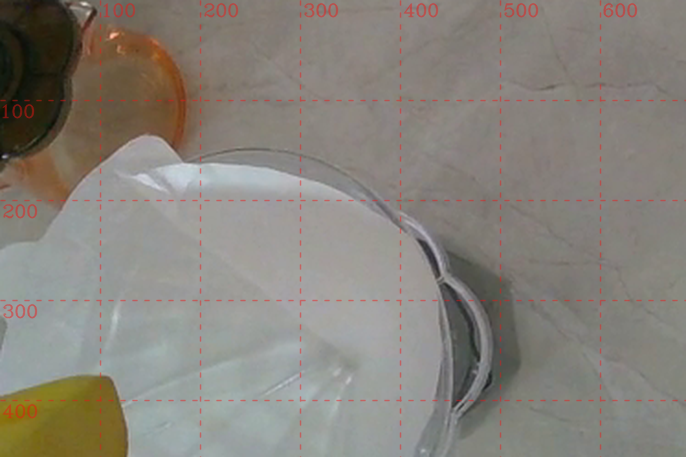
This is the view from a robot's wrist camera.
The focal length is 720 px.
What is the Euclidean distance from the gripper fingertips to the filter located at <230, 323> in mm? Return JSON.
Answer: {"estimate_mm": 125}
